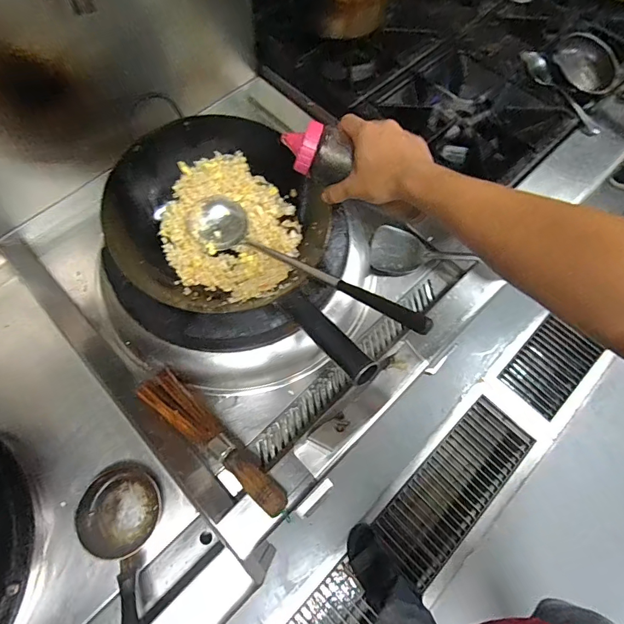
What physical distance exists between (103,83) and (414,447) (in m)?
1.28

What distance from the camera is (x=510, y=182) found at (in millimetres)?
697

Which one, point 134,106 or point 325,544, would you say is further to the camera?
point 325,544

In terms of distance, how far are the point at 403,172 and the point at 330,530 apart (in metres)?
1.17

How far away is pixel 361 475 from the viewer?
129.2 cm

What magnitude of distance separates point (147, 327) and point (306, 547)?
93.6cm

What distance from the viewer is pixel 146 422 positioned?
60.0 centimetres

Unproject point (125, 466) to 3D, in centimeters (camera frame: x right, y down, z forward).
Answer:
(-29.2, 24.2, 63.4)

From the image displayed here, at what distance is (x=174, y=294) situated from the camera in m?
0.59

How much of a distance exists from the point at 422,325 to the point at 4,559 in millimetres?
647

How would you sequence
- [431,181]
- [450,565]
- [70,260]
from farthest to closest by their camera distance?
[450,565] → [70,260] → [431,181]

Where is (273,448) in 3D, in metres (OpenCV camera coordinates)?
(-0.058, 0.205, 0.608)

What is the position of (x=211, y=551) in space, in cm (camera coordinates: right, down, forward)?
(-14.9, 35.4, 59.7)

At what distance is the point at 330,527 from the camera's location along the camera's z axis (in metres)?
1.24

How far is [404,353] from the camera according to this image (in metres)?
0.56

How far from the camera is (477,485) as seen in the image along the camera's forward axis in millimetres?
1288

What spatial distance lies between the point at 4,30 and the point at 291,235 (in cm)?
55.7

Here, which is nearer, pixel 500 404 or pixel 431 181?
pixel 431 181

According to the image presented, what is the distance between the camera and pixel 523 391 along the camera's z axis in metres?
1.42

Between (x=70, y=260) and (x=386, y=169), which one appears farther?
(x=70, y=260)

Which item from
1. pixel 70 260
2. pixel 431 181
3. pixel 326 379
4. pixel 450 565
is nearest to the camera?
pixel 431 181

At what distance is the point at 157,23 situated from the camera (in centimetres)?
73.1

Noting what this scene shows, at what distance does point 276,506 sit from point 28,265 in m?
0.58
